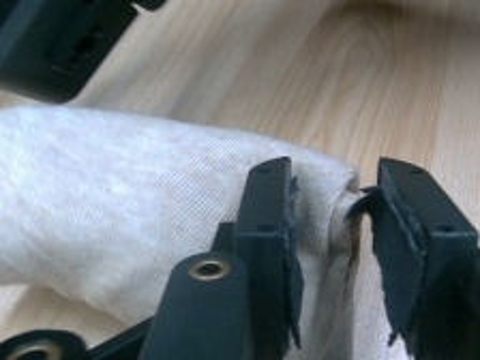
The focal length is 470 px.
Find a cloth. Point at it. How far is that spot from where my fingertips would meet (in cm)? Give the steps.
Where the fingertips would meet: pixel (341, 214), depth ≈ 11.2 cm
Cloth: pixel (71, 198), depth ≈ 9.8 cm
Ahead = object depth - fingertip depth = 9.8 - 11.2 = -1.4 cm
Right of the fingertips ≈ -5.8 cm
Down from the fingertips ≈ -0.4 cm
Total distance = √(ahead² + right² + down²) = √((-1.4)² + (-5.8)² + (-0.4)²) = 6.0 cm
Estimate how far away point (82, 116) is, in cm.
11.1
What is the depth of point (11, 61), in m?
0.114
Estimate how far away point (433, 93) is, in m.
0.177
